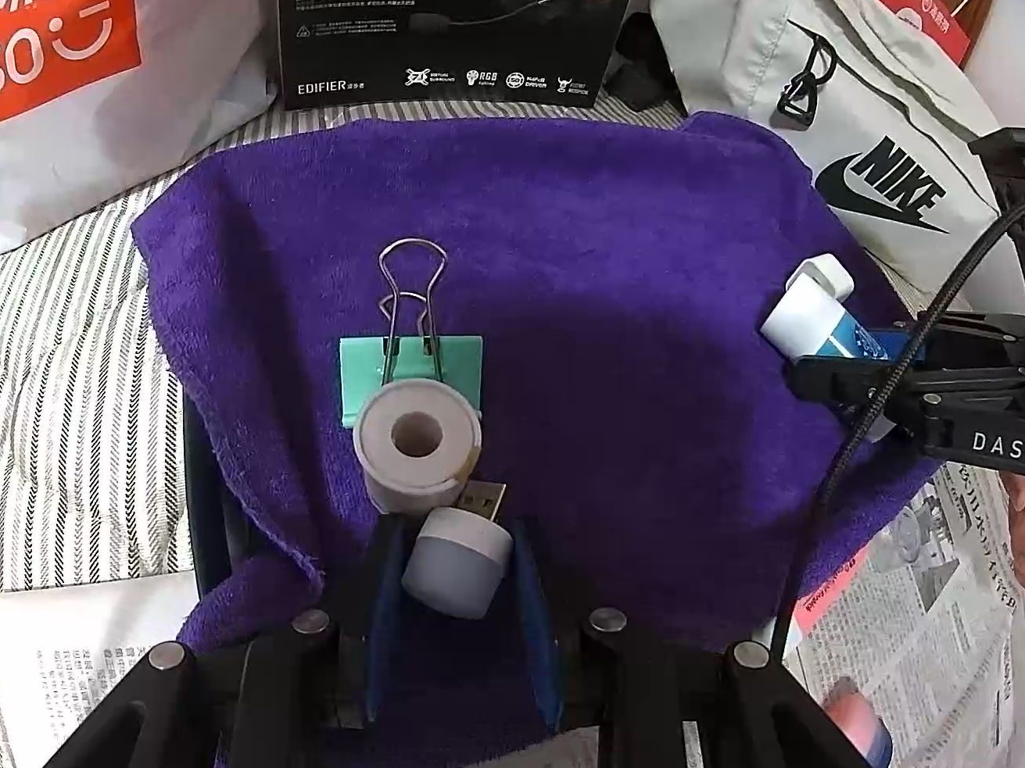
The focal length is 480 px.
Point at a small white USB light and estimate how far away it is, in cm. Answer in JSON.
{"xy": [455, 555], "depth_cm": 10.5}
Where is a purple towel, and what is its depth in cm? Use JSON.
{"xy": [582, 240], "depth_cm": 19.6}
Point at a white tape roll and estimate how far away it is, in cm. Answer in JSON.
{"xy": [414, 445], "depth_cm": 11.7}
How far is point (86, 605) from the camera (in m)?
0.104
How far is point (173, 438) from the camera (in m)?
0.138
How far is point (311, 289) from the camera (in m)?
0.164
